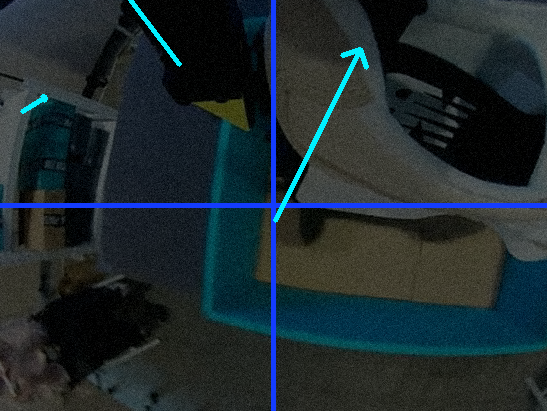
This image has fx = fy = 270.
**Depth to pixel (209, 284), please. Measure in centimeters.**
About 23.1 cm

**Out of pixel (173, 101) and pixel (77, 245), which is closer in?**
Pixel (173, 101)

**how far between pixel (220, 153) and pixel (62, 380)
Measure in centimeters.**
About 131.9 cm

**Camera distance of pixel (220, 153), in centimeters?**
About 23.4 cm

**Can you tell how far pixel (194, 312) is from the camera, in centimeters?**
About 126.1 cm

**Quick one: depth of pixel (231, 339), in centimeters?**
About 120.7 cm

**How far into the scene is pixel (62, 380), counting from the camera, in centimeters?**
About 74.2 cm

